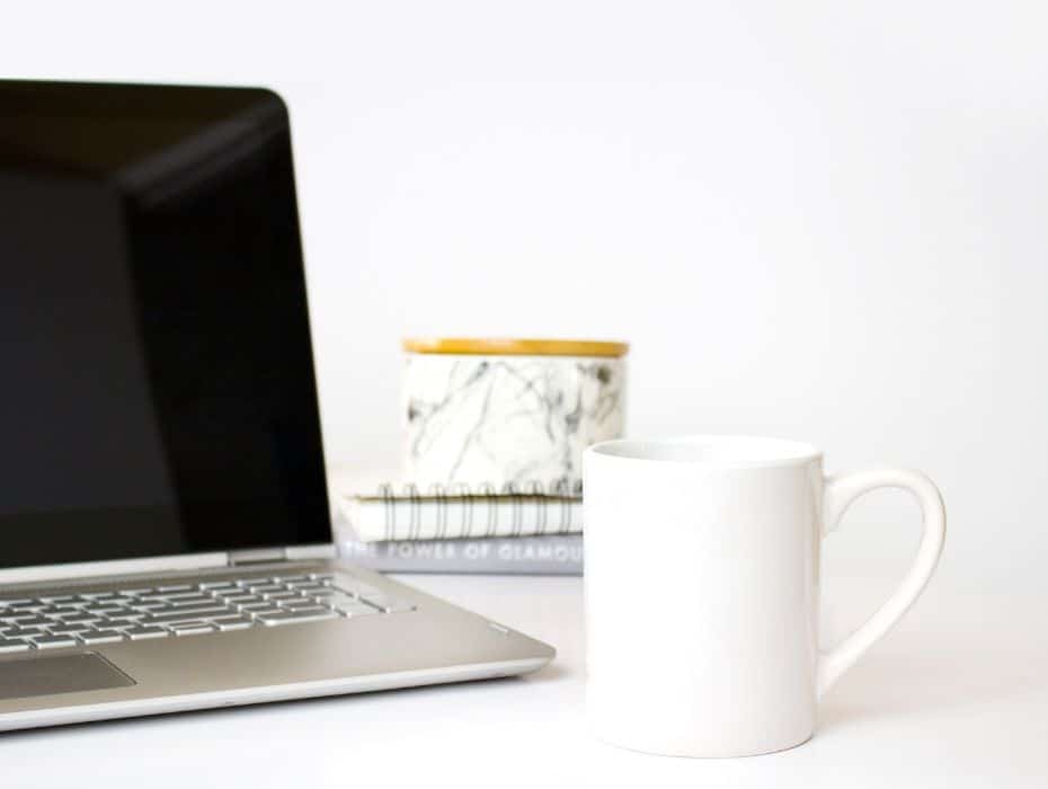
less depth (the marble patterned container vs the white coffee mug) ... The white coffee mug.
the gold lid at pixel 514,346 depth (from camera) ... 1.03 m.
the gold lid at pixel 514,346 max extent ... 0.11 m.
